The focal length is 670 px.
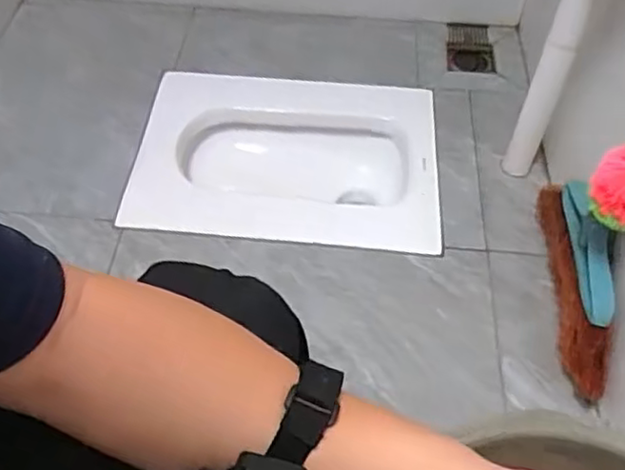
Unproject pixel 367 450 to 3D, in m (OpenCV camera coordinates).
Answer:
(0.028, 0.111, 0.344)

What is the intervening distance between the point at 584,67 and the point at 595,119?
89 millimetres

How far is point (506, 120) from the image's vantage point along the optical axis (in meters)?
1.352

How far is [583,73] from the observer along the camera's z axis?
110.1cm

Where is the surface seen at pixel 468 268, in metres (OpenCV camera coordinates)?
(0.252, 0.055, 1.079)

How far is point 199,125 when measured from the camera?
130.4 cm

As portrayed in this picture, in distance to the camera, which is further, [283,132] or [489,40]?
[489,40]

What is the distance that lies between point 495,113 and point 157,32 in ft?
2.323

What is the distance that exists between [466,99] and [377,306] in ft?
1.792

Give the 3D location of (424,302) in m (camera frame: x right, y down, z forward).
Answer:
(0.171, 0.102, 1.017)

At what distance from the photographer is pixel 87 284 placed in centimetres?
34.3

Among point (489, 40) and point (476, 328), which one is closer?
point (476, 328)

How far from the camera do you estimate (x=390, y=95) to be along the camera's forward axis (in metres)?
1.332

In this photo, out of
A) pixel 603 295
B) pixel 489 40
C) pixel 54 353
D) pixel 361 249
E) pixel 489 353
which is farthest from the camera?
pixel 489 40

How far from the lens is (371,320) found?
40.08 inches

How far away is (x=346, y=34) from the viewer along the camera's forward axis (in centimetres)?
138.1

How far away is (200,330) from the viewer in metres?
0.357

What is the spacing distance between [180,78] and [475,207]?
0.622 metres

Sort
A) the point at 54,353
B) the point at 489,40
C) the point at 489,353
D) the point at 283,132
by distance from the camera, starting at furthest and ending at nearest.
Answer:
the point at 489,40 → the point at 283,132 → the point at 489,353 → the point at 54,353

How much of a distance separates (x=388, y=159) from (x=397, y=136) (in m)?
0.052

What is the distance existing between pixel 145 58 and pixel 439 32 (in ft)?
2.048

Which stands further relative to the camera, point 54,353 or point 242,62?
point 242,62

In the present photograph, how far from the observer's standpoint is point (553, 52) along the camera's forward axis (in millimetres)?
1121
